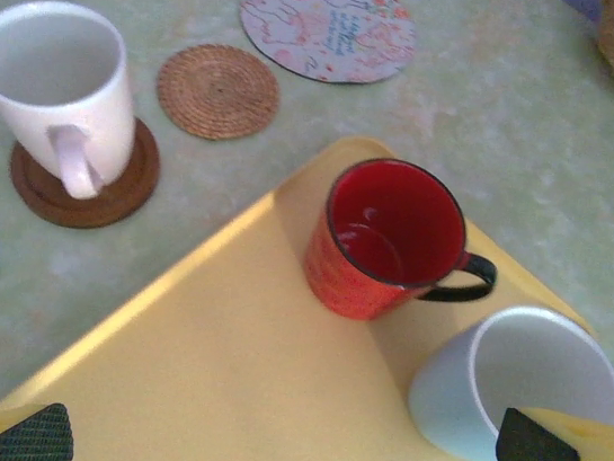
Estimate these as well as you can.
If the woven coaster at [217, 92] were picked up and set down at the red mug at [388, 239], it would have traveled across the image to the right.
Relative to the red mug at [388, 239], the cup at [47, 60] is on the left in the image.
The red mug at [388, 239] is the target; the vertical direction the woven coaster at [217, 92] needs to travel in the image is down.
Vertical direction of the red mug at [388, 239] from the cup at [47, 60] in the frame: down
